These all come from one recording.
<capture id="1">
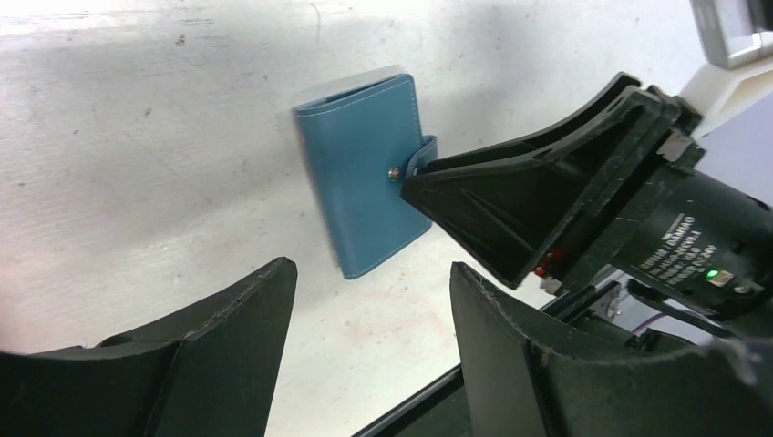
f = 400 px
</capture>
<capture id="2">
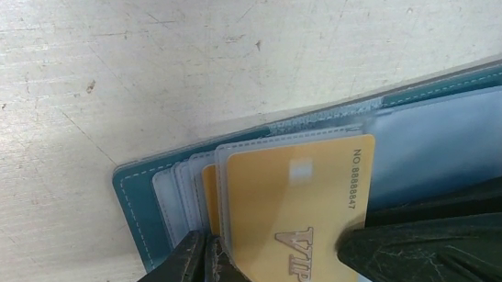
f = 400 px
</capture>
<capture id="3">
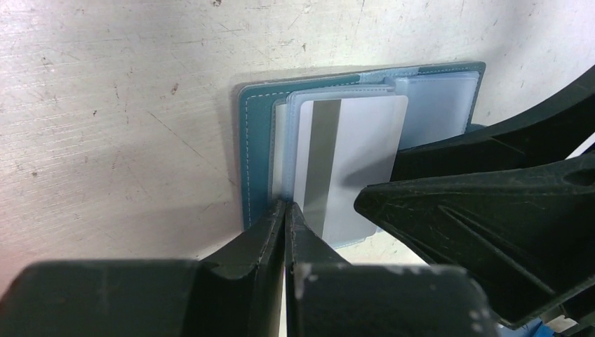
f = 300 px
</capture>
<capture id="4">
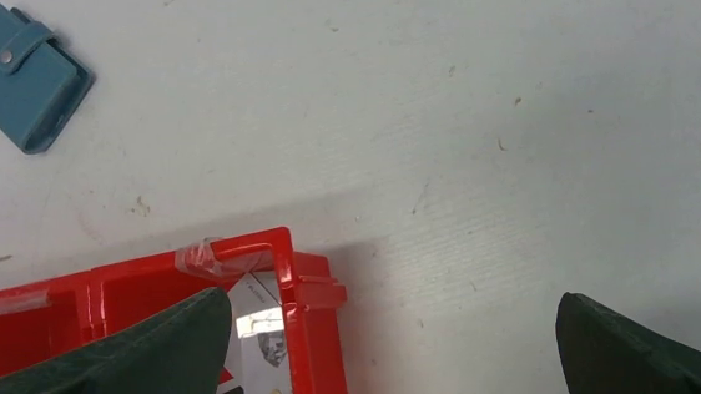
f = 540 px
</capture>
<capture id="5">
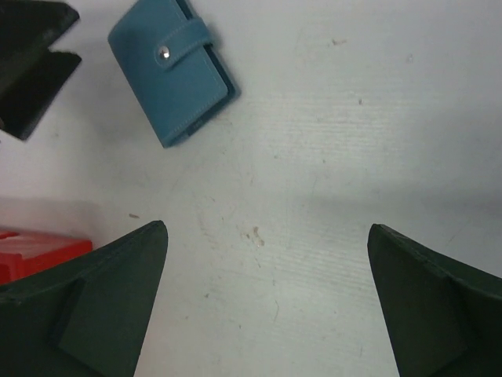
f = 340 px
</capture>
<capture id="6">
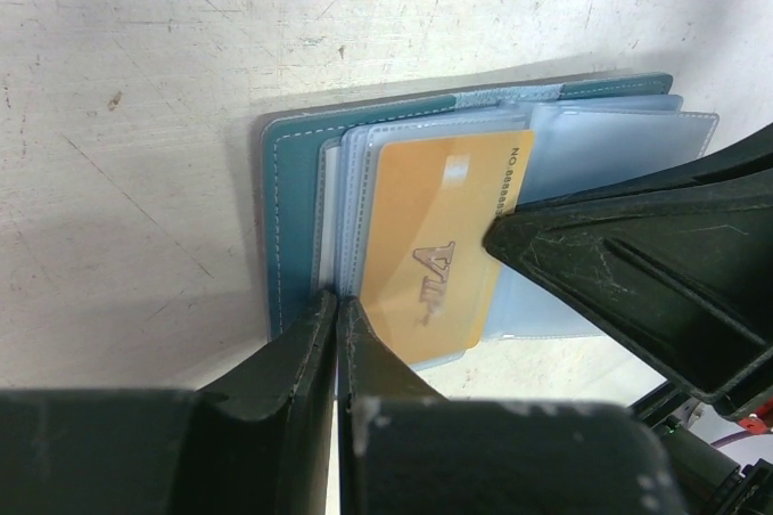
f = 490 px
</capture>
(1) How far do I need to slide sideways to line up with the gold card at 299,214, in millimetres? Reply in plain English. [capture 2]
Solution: Something like 35 mm to the right.
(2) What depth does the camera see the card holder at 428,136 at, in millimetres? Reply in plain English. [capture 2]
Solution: It's about 152 mm away.
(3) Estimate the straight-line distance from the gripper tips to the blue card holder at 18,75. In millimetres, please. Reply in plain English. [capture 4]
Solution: Approximately 403 mm.
